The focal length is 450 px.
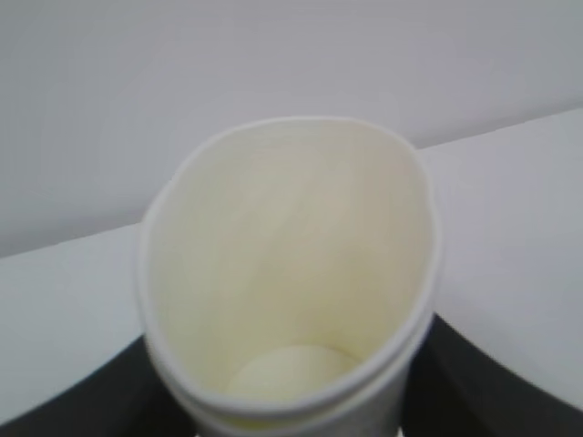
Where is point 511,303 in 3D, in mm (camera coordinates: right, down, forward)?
(125, 57, 257)

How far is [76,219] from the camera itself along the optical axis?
1.200ft

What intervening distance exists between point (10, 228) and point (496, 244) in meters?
0.359

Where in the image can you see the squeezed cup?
(290, 274)

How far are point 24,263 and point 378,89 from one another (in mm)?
329

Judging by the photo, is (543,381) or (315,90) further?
(315,90)

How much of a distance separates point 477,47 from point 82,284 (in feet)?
1.354

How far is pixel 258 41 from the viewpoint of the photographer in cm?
36.0

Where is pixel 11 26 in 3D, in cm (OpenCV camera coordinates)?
(-18.2, -11.5, 29.4)

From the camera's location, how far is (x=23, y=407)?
225mm

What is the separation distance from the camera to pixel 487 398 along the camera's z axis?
0.222 ft

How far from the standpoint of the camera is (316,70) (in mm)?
391

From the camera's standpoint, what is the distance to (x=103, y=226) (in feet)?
1.236

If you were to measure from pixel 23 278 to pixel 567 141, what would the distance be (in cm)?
47.4

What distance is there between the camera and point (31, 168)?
336 millimetres

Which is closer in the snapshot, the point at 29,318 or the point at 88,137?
the point at 29,318

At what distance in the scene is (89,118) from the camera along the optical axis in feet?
1.105

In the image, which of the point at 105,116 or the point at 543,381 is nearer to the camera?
the point at 543,381
